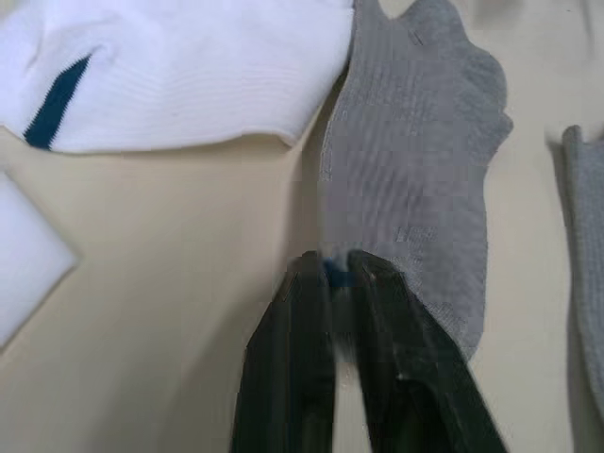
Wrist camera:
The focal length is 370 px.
### Need depth of pixel column 19, row 185 from the camera. (in centimeters)
12.4 centimeters

### Need depth of pixel column 378, row 175 from the camera. (in centimeters)
13.4 centimeters

### Need depth of pixel column 553, row 308 from the camera. (in centimeters)
14.5 centimeters

### Need depth of pixel column 25, row 390 from the camera. (in centimeters)
10.0 centimeters

### Need depth of pixel column 357, row 154 from the camera. (in centimeters)
13.6 centimeters

### Need depth of pixel column 260, row 70 from the camera. (in centimeters)
14.9 centimeters

### How far is pixel column 129, row 323 from me, looking through this camera in centimeters?
11.1 centimeters

### Roughly how far is pixel column 357, row 154 from pixel column 553, row 308 in the actual scene in centimeters?
9.8 centimeters

